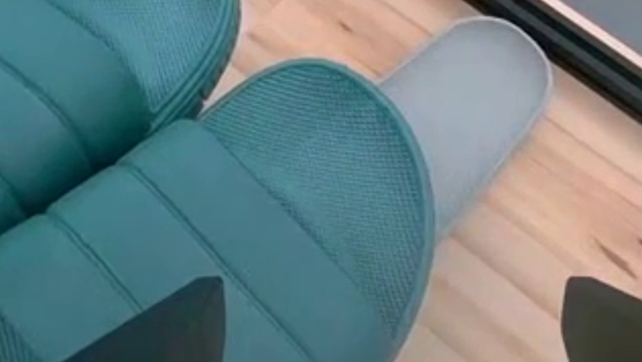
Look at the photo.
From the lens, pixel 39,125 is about 7.3 inches away.
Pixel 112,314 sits 6.5 inches from the camera.
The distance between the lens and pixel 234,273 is 6.9 inches.
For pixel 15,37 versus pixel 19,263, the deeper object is pixel 15,37.
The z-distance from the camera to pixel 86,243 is 6.7 inches.
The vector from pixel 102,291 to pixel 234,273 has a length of 1.3 inches.
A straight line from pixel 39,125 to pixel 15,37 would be 1.2 inches long.
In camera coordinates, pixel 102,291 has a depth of 6.5 inches.
